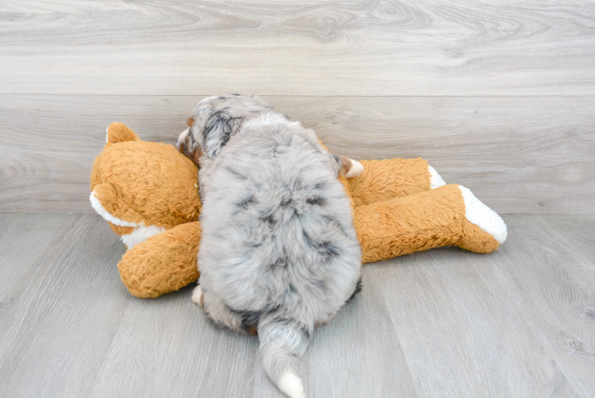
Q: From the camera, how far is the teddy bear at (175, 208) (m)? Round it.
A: roughly 0.66 m
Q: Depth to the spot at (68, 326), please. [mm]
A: roughly 589 mm
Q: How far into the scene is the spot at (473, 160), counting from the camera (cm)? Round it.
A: roughly 81 cm
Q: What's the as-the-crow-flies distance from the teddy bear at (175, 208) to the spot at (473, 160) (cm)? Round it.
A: roughly 44 cm
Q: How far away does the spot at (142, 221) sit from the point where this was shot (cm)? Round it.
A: roughly 64 cm
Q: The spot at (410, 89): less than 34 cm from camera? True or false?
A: false
